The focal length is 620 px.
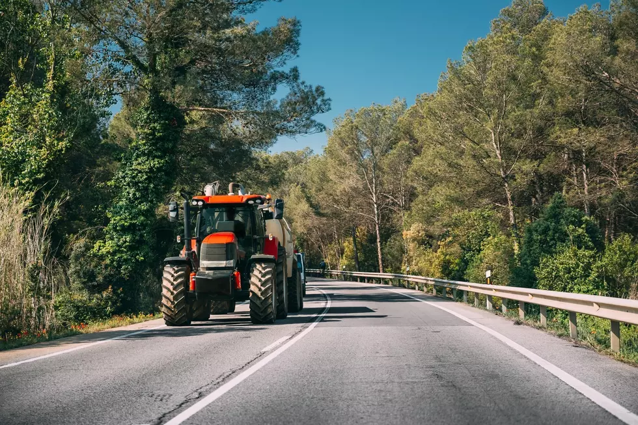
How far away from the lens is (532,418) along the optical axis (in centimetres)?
544

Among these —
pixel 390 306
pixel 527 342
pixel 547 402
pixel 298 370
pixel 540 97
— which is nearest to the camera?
pixel 547 402

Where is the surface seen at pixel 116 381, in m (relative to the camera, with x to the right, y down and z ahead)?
(-2.45, 2.04, 7.52)

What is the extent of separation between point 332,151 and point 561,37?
29.1 meters

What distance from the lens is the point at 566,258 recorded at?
1185 inches

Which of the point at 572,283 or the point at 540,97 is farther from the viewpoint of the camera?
the point at 540,97

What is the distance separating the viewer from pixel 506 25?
45.1 m

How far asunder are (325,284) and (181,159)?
23.8 metres

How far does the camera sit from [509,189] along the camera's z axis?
1467 inches

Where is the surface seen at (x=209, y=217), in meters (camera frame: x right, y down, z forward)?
(-2.73, 0.13, 15.55)

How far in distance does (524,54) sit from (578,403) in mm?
36620

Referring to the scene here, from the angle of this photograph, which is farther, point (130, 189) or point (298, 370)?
point (130, 189)

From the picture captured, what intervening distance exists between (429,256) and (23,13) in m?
31.0

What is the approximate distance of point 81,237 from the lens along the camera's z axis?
25.7m

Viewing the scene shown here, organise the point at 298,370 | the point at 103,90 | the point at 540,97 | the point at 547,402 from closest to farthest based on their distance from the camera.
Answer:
the point at 547,402, the point at 298,370, the point at 103,90, the point at 540,97

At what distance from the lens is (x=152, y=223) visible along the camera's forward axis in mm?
24281

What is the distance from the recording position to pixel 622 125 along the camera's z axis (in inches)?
1308

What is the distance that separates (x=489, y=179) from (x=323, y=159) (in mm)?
36176

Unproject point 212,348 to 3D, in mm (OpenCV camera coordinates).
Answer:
(-1789, 2286, 10430)

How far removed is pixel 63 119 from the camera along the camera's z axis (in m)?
24.8

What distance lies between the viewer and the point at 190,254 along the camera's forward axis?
15.0 meters

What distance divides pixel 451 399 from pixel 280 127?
22.4 m

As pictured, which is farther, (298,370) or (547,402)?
(298,370)
